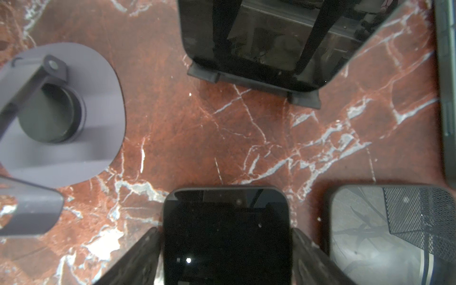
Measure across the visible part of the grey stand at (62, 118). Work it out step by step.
True span ≈ 8.4 cm
Edge pixels: (62, 42), (62, 186)
Span in the image = 186 − 42 = 144 px
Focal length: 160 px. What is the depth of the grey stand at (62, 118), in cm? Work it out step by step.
Distance = focal length × true span / span in the image = 160 × 8.4 / 144 = 9.3 cm
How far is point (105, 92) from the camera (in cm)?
10.0
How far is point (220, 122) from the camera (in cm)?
10.1
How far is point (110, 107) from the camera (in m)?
0.100
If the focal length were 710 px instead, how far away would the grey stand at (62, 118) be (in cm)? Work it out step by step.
Distance = focal length × true span / span in the image = 710 × 8.4 / 144 = 41.4 cm
